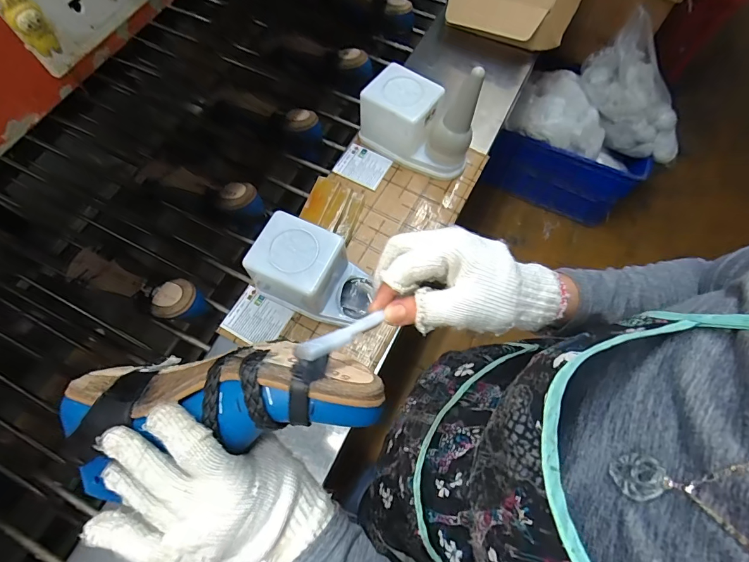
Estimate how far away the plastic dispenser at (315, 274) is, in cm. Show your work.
Edge pixels: (252, 244), (372, 297)
Real span ≈ 18.6 cm
Span in pixels = sqrt((372 - 252)^2 + (297 - 244)^2) = 131 px
Focal length ≈ 390 px
Depth = focal length * real span / span in pixels = 390 * 18.6 / 131 = 55.4 cm
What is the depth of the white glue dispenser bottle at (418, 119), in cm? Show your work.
Edge pixels: (359, 110), (475, 110)
Real span ≈ 19.0 cm
Span in pixels = 475 - 359 = 116 px
Depth = focal length * real span / span in pixels = 390 * 19.0 / 116 = 63.9 cm
